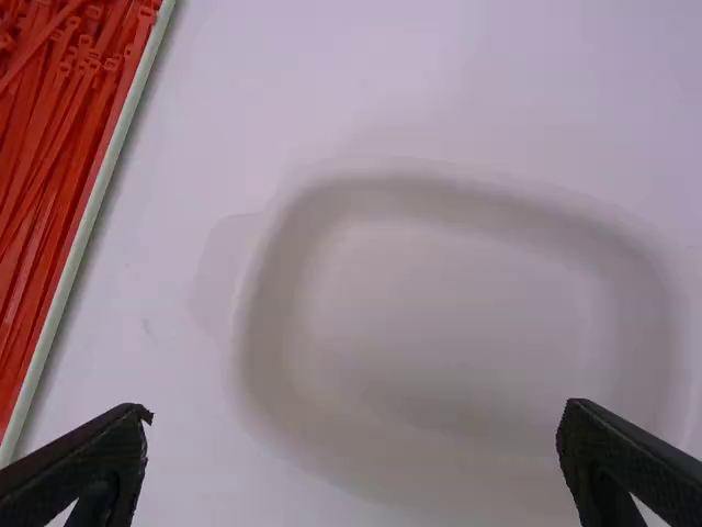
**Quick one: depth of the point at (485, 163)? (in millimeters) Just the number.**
235

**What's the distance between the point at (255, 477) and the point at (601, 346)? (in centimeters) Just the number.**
18.7

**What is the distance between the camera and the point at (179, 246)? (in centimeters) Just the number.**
25.7

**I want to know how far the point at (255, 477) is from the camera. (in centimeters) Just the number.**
22.6

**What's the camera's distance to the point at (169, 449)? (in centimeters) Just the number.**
23.7

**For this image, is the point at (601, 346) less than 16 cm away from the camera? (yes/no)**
no

